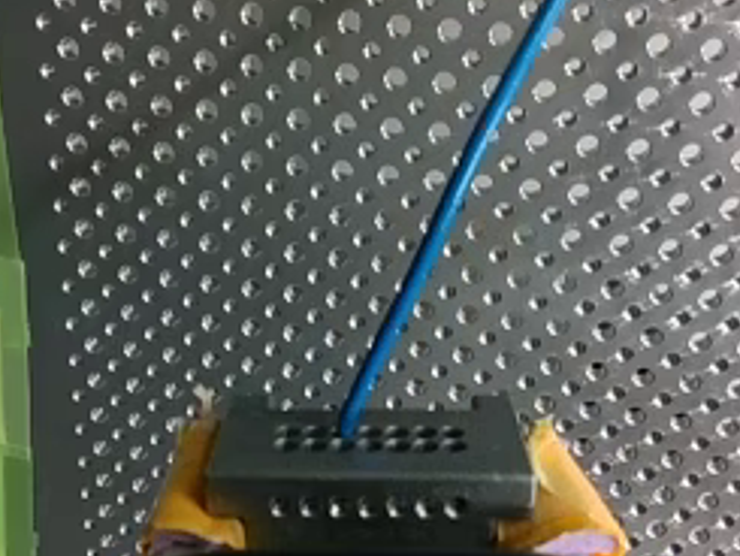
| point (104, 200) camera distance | 41.5 centimeters |
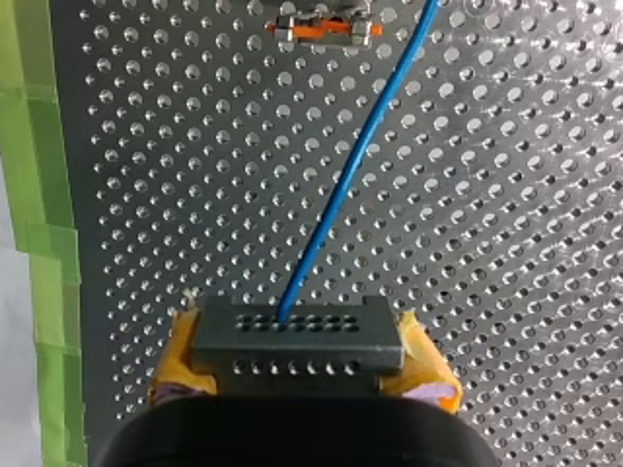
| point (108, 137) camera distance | 40.1 centimeters |
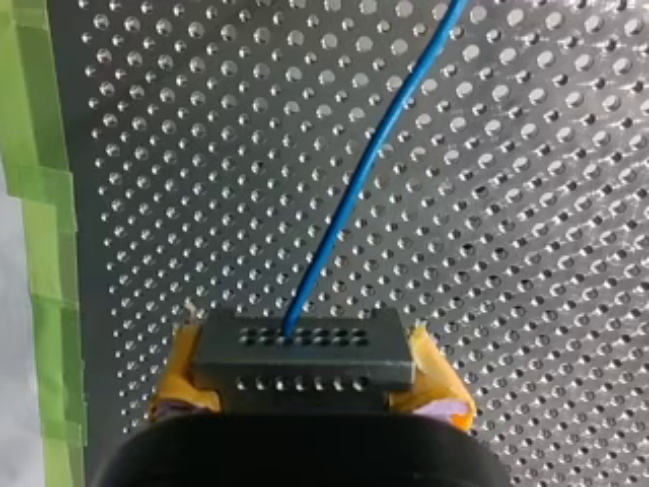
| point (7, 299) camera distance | 47.7 centimeters |
